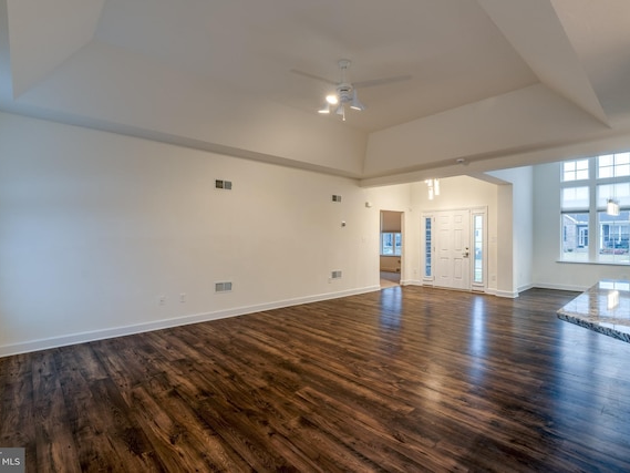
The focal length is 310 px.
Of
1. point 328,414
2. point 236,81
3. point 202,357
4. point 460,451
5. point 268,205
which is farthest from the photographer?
point 268,205

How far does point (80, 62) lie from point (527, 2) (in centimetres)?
419

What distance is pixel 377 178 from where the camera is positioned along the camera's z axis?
741 centimetres

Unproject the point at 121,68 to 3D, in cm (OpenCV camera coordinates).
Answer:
(-229, -198, 358)

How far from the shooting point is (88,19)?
111 inches

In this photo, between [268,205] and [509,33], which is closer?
[509,33]

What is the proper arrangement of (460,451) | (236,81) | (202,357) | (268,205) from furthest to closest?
(268,205)
(236,81)
(202,357)
(460,451)

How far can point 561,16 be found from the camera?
6.68 feet

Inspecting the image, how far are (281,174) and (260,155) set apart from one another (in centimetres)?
80

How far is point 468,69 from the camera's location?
395cm

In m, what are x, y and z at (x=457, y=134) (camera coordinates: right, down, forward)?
(2.33, -1.67, 5.23)

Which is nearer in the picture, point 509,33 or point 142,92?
point 509,33

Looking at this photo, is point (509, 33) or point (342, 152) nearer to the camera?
point (509, 33)

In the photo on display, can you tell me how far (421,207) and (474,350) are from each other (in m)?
5.96

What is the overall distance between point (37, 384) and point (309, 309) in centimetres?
410

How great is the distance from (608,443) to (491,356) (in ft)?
5.22

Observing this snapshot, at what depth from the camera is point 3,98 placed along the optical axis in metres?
3.17

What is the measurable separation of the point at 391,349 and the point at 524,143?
358 centimetres

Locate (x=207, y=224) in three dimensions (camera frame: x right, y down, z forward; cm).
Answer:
(-181, -20, 515)

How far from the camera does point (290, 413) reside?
246 centimetres

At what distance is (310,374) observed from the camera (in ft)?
10.4

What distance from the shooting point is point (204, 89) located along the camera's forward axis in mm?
4189

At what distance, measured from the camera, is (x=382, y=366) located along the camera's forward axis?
3421 millimetres
